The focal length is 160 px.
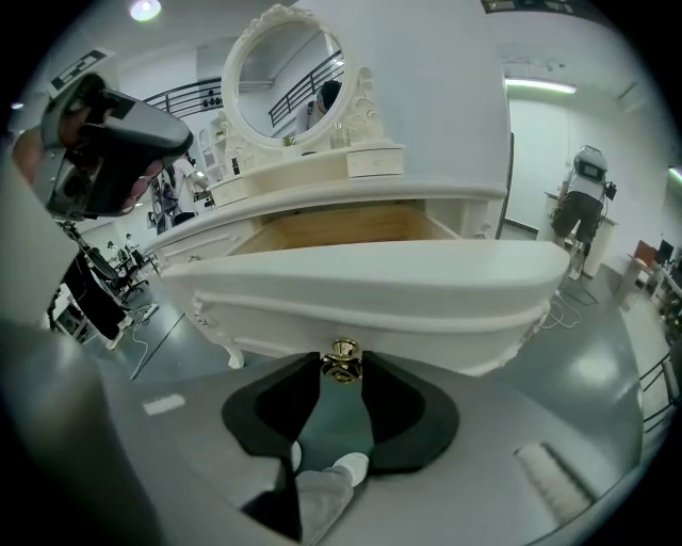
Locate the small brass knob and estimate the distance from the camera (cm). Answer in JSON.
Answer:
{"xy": [341, 362], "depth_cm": 9.9}

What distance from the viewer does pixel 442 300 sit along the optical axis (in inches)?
3.17

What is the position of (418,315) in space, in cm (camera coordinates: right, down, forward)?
(4.6, 2.6, 8.9)

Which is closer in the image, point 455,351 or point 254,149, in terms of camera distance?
point 455,351

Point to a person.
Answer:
(585, 197)

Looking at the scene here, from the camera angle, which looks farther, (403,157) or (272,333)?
(403,157)

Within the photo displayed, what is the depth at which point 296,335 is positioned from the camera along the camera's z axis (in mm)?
115

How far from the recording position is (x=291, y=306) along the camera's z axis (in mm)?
103

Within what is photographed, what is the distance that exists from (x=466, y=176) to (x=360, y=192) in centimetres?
59.1

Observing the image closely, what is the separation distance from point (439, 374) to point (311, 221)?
0.335 meters

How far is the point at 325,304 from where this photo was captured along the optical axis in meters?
0.099

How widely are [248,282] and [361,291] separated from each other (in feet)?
0.250

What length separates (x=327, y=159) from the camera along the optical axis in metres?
0.449

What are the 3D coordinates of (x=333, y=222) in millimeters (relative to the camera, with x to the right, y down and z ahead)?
(-16, -106, 332)

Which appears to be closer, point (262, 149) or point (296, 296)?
point (296, 296)

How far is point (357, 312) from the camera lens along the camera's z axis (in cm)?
9.7

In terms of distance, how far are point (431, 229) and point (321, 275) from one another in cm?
20.4

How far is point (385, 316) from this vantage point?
0.094 metres

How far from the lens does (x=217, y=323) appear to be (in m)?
0.132
